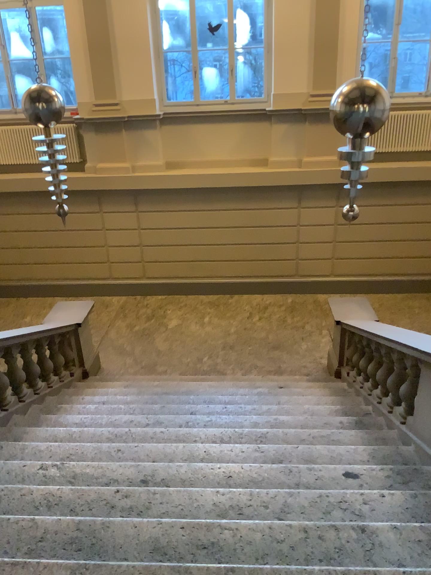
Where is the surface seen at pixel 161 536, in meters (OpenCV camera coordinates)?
(-0.25, 1.19, 2.21)

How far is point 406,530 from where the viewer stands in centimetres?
222

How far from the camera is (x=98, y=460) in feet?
10.3

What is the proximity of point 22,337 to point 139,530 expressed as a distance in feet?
8.55

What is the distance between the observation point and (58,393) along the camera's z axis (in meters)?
4.89

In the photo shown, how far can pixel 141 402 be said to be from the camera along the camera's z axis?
460 cm

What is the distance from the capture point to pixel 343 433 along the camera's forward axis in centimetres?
362

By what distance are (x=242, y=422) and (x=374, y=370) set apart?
51.4 inches

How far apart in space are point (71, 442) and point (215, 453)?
3.61ft

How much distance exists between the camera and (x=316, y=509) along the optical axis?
2.42 metres

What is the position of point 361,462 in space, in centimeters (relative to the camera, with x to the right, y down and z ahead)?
(94, 116, 305)

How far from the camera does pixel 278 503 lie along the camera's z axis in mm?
2477

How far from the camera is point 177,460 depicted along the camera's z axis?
3080 millimetres

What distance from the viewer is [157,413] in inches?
166

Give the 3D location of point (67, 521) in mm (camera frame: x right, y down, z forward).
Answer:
(-721, 1174, 2330)

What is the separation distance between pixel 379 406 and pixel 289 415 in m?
0.83
